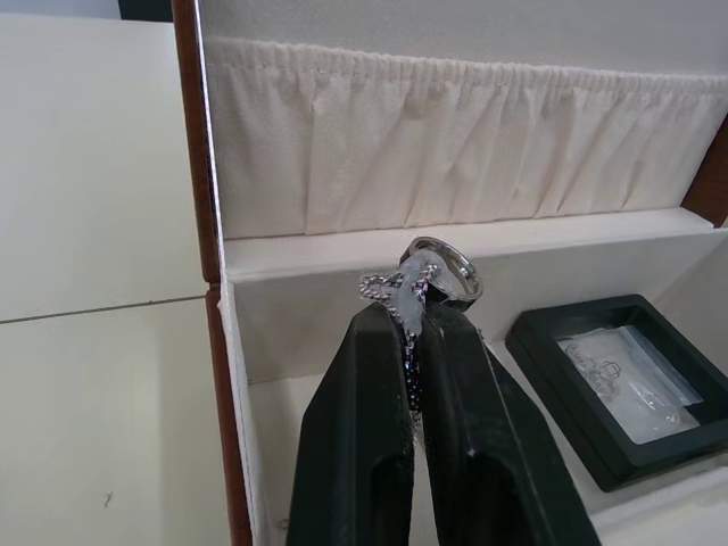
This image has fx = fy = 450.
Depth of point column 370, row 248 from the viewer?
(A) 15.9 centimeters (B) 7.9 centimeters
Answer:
(A) 15.9 centimeters
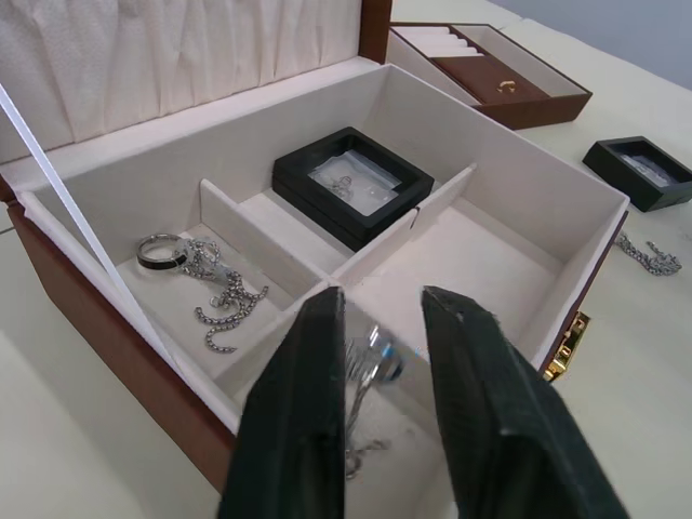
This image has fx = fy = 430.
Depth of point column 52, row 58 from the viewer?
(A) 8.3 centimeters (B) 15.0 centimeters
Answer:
(B) 15.0 centimeters
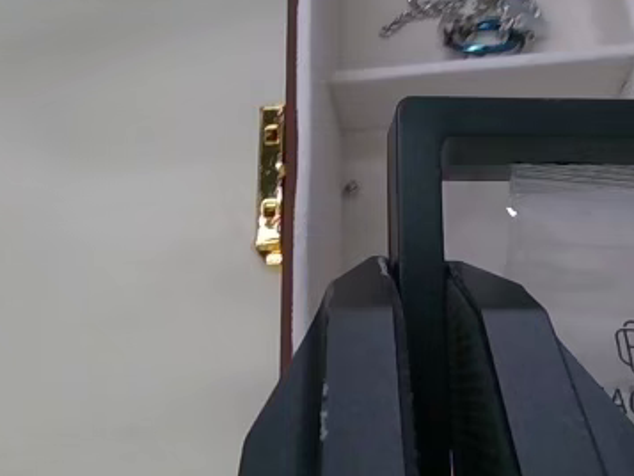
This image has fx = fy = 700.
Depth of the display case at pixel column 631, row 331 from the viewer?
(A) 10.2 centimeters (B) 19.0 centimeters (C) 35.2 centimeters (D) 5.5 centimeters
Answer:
(A) 10.2 centimeters
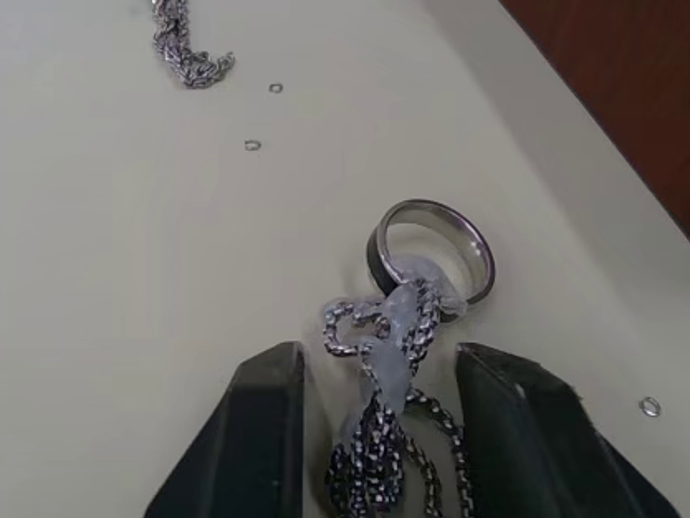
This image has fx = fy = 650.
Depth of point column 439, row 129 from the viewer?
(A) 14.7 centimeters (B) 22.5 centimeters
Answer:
(A) 14.7 centimeters
